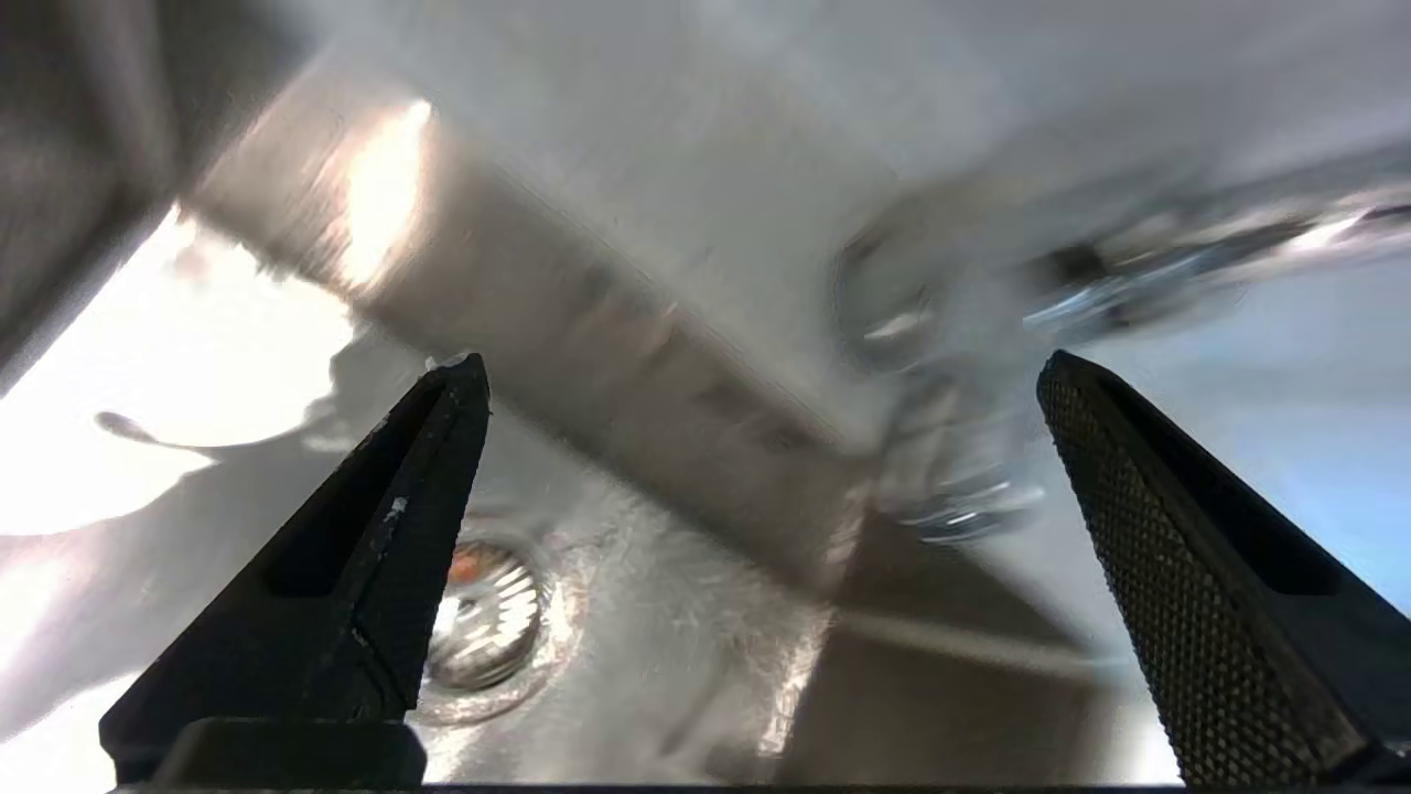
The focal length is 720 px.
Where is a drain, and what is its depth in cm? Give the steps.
Pixel: (487, 613)
Opposite edges: (468, 692), (506, 549)
Apparent span = √((506 − 468)² + (692 − 549)²) = 148 px
Actual span ≈ 8.5 cm
Distance = focal length × actual span / apparent span = 720 × 8.5 / 148 = 41.4 cm
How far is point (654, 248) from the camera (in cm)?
24.1
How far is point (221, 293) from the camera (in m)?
0.339
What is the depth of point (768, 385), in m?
0.271
